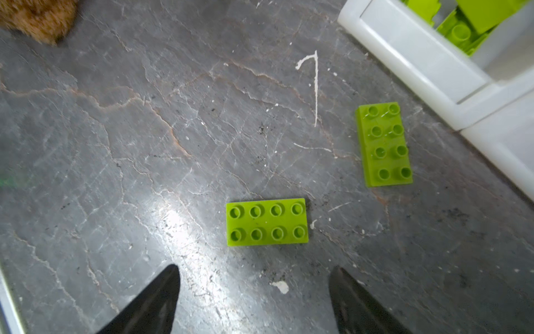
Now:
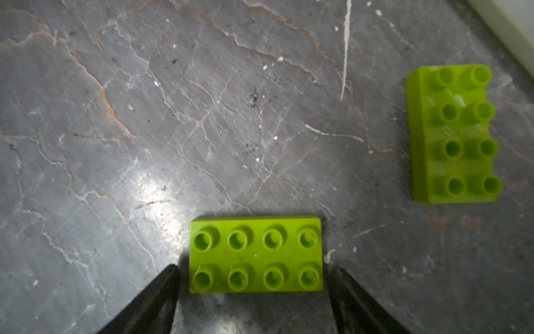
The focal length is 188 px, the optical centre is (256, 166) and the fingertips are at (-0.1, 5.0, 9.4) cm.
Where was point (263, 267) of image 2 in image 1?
[271, 228]
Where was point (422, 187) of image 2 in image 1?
[367, 177]
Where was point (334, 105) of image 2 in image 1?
[311, 130]
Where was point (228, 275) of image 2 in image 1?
[250, 232]
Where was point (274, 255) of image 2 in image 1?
[277, 221]
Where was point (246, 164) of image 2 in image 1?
[258, 168]
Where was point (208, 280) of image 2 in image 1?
[238, 236]
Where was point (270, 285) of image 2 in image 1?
[275, 238]
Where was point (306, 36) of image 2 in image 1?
[292, 90]
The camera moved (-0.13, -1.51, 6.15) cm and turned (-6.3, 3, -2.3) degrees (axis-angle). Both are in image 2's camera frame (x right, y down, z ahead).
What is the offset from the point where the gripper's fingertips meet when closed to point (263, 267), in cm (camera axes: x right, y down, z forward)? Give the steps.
Match in image 1: (271, 228)
Lens distortion: small
With the camera's turn undone = (271, 228) rotated by (6.3, -3, 2.3) degrees = (259, 206)
Parallax in y = 206 - 267 = -61 px
Pixels from centre = 206 - 166 = 40 px
Depth = (focal length * move down - pixels from centre * move ahead) / parallax = (188 * (-1.51) - 40 * 6.15) / (-61) = (-283.88 - 246) / (-61) = -529.88 / (-61) = 8.7 cm
Right of the camera ≈ 0.3 cm
Down from the camera ≈ 4.4 cm
Offset = (right, down, depth) - fingertips = (0.3, 4.4, 8.7) - (-0.1, 5.0, 9.4) = (0.4, -0.6, -0.7) cm
Is that point where the fingertips would close? yes
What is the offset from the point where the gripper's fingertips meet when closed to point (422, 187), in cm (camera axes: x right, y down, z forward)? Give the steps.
Match in image 1: (367, 177)
Lens distortion: small
With the camera's turn undone = (367, 177) rotated by (6.3, -3, 2.3) degrees = (354, 160)
Parallax in x = 354 - 422 = -68 px
Pixels from centre = 354 - 256 = 98 px
Depth = (focal length * move right - pixels from centre * move ahead) / parallax = (188 * (-0.13) - 98 * 6.15) / (-68) = (-24.44 - 602.7) / (-68) = -627.14 / (-68) = 9.2 cm
Right of the camera = (x - centre x) * depth / focal length = (422 - 256) * 9.2 / 188 = 8.1 cm
Down from the camera = (y - centre y) * depth / focal length = (187 - 166) * 9.2 / 188 = 1.0 cm
Offset = (right, down, depth) - fingertips = (8.1, 1.0, 9.2) - (-0.1, 5.0, 9.4) = (8.2, -4.0, -0.2) cm
Is that point where the fingertips would close? no
